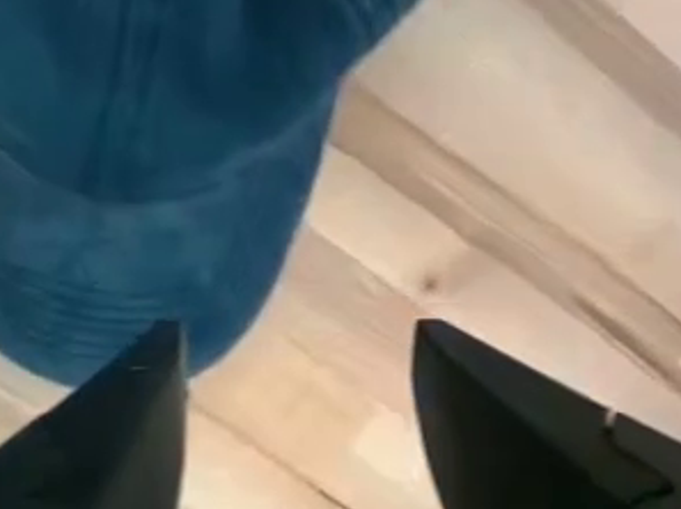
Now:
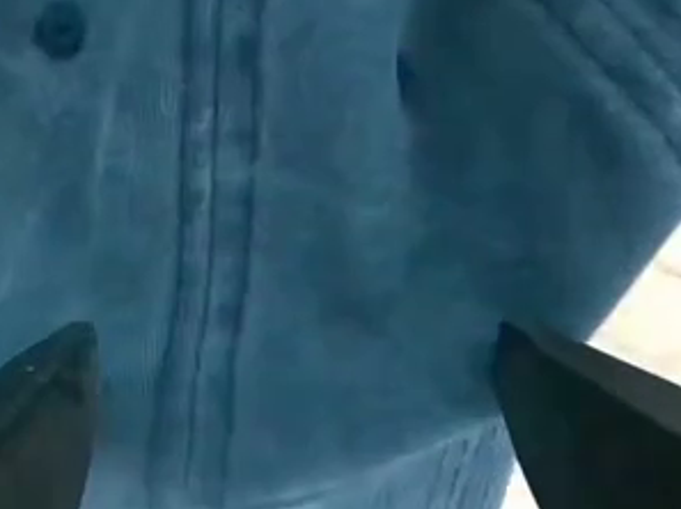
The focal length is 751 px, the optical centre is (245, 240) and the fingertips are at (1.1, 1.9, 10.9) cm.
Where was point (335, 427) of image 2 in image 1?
[192, 153]
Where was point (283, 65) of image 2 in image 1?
out of view
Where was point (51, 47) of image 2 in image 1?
out of view
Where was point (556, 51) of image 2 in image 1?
out of view
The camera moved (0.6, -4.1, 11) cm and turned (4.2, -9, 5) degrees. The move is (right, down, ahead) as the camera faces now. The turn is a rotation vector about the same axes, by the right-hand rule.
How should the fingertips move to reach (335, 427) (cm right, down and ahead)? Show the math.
Match in image 1: (192, 153)
Lens distortion: small
With the camera's turn undone = (192, 153) rotated by (-4.2, 9, -5) degrees = (305, 208)
Disparity in y = 208 - 427 = -219 px
Pixels from centre = 208 - 240 = -32 px
Depth = (focal length × move down - pixels from centre × move ahead) / disparity = (751 × (-4.1) - (-32) × 11) / (-219) = (-3079.1 - (-352)) / (-219) = -2727.1 / (-219) = 12.5 cm
Right of the camera = (x - centre x) × depth / focal length = (335 - 245) × 12.5 / 751 = 1.5 cm
Down from the camera = (y - centre y) × depth / focal length = (427 - 240) × 12.5 / 751 = 3.1 cm
Offset = (right, down, depth) - fingertips = (1.5, 3.1, 12.5) - (1.1, 1.9, 10.9) = (0.4, 1.2, 1.6) cm
Would closing now pinch that exact spot? maybe
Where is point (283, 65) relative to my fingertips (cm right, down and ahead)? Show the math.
Match in image 1: out of view, so can't triangulate
Depth ≈ 10.7 cm
Right of the camera = (x - centre x) × depth / focal length = (283 - 245) × 10.7 / 751 = 0.5 cm
Down from the camera = (y - centre y) × depth / focal length = (65 - 240) × 10.7 / 751 = -2.5 cm
Offset = (right, down, depth) - fingertips = (0.5, -2.5, 10.7) - (1.1, 1.9, 10.9) = (-0.6, -4.4, -0.2) cm
Would closing now pinch that exact spot? no
